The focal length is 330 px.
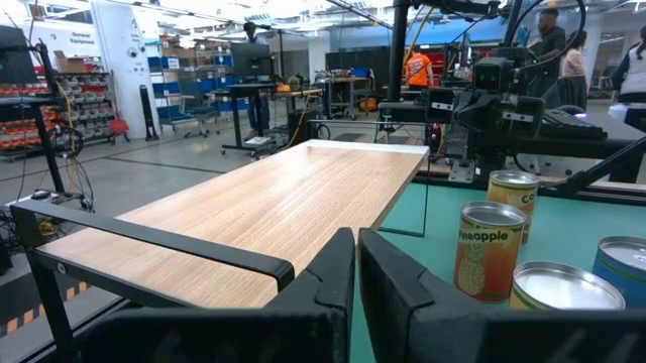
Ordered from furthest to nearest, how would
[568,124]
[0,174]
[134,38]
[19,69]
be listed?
[134,38]
[0,174]
[19,69]
[568,124]

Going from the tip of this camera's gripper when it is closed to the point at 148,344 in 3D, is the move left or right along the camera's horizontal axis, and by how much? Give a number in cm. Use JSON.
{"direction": "left", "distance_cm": 3.0}

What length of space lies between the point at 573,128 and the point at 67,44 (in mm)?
6054

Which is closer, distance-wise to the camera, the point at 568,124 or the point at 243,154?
the point at 568,124

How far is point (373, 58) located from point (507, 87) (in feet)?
16.093

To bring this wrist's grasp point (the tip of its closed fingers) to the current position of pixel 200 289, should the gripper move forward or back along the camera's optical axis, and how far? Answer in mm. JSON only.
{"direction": "forward", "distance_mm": 60}

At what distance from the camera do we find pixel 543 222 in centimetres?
54.9

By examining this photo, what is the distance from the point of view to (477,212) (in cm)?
37.5

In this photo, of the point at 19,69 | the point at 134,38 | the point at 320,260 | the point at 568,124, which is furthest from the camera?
the point at 134,38

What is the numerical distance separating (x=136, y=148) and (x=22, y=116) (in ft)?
7.952

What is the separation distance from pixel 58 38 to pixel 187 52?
1684 millimetres

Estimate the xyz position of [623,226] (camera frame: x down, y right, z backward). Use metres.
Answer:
(0.068, 0.485, -0.527)

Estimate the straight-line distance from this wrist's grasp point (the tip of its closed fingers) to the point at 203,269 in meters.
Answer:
0.116

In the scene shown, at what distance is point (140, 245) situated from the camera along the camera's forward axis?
215 mm

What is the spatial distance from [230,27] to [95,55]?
2.075m

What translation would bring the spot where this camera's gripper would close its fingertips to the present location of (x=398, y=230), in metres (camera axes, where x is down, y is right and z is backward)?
(0.056, 0.108, -0.428)

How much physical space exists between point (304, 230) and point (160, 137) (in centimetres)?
589.9

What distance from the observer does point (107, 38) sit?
189.15 inches

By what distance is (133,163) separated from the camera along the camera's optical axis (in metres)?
4.118

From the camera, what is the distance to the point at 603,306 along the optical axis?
22.0cm

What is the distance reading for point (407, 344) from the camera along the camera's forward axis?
0.197 ft

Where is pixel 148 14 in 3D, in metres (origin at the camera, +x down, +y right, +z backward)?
(-2.659, -2.766, -5.055)

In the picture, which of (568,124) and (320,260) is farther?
(568,124)

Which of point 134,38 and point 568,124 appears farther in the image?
point 134,38

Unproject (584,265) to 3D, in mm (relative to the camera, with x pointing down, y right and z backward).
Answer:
(107, 343, -428)

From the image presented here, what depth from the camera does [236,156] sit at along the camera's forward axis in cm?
429.4

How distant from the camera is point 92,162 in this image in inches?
165.43
